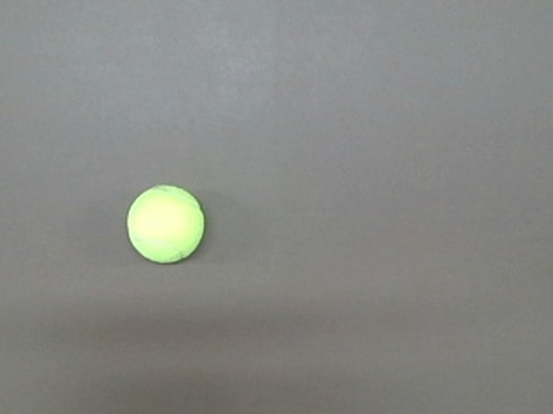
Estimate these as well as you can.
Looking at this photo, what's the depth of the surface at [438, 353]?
24.5 in.
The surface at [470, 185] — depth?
24.1 in.
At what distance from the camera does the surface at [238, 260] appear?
23.7 in.
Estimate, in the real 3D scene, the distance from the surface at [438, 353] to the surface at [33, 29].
18.6 in.
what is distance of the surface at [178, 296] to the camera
23.6 in.
